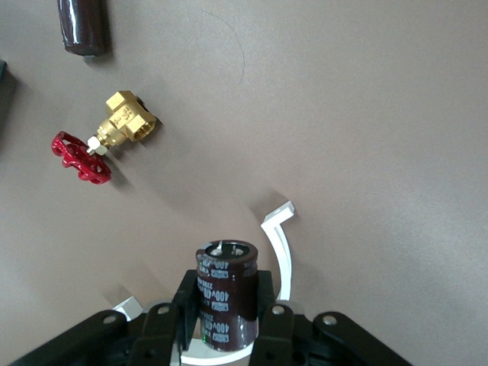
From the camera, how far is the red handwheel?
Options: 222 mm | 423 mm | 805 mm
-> 222 mm
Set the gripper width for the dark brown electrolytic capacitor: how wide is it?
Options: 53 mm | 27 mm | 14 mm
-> 27 mm
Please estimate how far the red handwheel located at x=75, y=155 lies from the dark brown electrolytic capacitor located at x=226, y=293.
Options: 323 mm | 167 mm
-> 167 mm
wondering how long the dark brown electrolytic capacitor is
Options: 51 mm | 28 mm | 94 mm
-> 51 mm
